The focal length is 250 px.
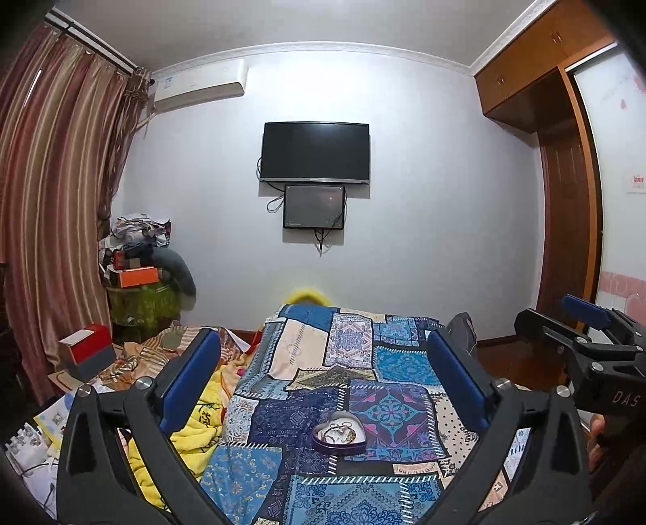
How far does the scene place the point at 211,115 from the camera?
5.093 feet

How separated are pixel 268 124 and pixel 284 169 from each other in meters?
0.37

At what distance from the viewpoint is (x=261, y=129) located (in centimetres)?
156.9

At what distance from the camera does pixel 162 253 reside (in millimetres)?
1412

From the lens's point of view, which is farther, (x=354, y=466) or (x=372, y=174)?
(x=372, y=174)

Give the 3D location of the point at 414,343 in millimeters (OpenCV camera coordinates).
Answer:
(348, 324, 882)

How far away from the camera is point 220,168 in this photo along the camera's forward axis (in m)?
1.60

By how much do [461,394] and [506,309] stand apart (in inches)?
90.16

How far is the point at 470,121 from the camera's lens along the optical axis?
60.91 inches

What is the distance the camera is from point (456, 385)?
3.33 inches

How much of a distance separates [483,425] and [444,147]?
77.22 inches

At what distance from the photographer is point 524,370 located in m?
1.33

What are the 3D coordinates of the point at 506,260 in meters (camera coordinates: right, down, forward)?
(1.522, 0.003, 1.669)

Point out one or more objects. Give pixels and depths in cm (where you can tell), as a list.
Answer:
- yellow blanket [202,420]: 44.5 cm
- wardrobe [565,201]
- TV [315,151]: 152.3 cm
- blue patchwork bedspread [388,364]: 77.6 cm
- purple heart-shaped tin [340,435]: 36.7 cm

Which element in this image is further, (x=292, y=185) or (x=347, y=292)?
(x=347, y=292)

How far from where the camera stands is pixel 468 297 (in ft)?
5.61

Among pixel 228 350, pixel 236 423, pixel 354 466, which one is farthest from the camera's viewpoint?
pixel 228 350

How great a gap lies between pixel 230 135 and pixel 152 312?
1.35m
